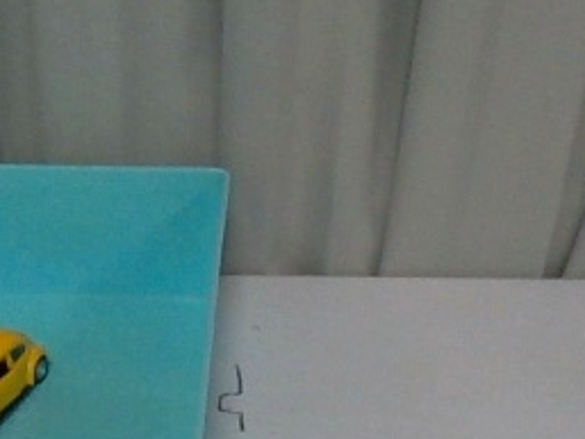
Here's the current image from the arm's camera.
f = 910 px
The spot at pixel (37,392) or the spot at pixel (429,294), farther from camera? Answer: the spot at pixel (429,294)
Kindly provide the distance between the spot at pixel (37,392) and the spot at pixel (538,278). Answer: 0.399 metres
Depth to the spot at pixel (142,415), please. Answer: 0.530 metres
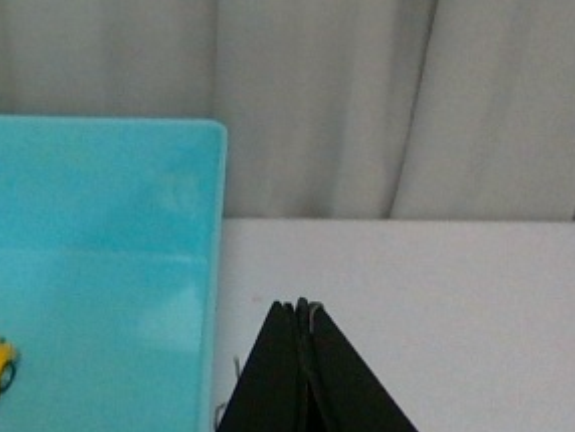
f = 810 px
The spot at pixel (274,416) or the spot at pixel (77,328), farther from camera? Answer: the spot at pixel (77,328)
Kindly provide the distance between the spot at pixel (485,73) and the spot at pixel (77,328). Answer: 0.293 metres
Depth to the spot at pixel (194,115), please. Answer: 0.520 metres
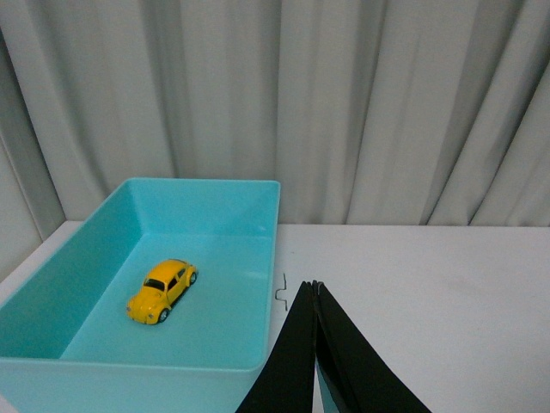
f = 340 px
The spot at pixel (100,148) or the yellow beetle toy seen at (161,290), farther from camera? Answer: the spot at pixel (100,148)
Kindly provide the distance between the spot at pixel (467,332) and the yellow beetle toy seen at (161,290). Answer: 0.377 metres
Depth to the spot at pixel (107,309), please. Answer: 0.434 metres
